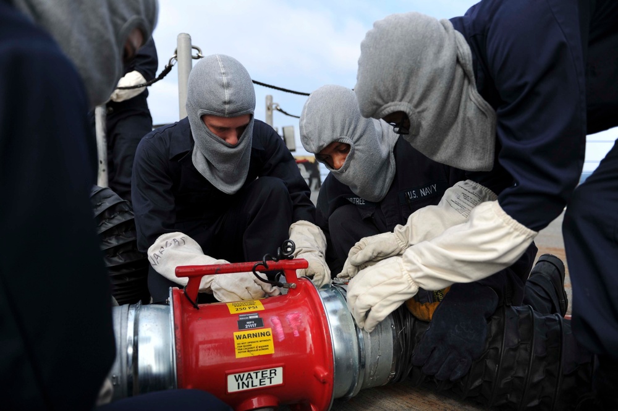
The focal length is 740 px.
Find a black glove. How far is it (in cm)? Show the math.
Position in the image: (457, 332)
Edge pixels: (432, 374), (482, 286)
Span in the image = √((482 − 432)² + (374 − 286)²) = 101 px
Real span ≈ 21.6 cm
Distance from the camera = focal length × real span / span in the image = 740 × 21.6 / 101 = 158.3 cm
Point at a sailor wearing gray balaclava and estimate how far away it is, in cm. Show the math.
Position in the image: (445, 133)
Edge pixels: (426, 17), (433, 289)
Span in the image = √((433 − 426)² + (289 − 17)²) = 272 px
Real span ≈ 55.5 cm
Distance from the camera = focal length × real span / span in the image = 740 × 55.5 / 272 = 151.0 cm
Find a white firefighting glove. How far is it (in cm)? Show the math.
Position in the image: (440, 264)
Edge pixels: (349, 305), (521, 225)
Span in the image = √((521 − 349)² + (305 − 225)²) = 190 px
Real span ≈ 37.7 cm
Distance from the camera = focal length × real span / span in the image = 740 × 37.7 / 190 = 146.8 cm
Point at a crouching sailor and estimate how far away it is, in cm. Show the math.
Position in the image: (220, 190)
Edge pixels: (200, 60), (237, 300)
Span in the image = √((237 − 200)² + (300 − 60)²) = 243 px
Real span ≈ 67.3 cm
Distance from the camera = focal length × real span / span in the image = 740 × 67.3 / 243 = 204.9 cm
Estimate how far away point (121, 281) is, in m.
2.120
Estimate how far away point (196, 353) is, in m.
1.463
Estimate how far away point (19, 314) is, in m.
0.951
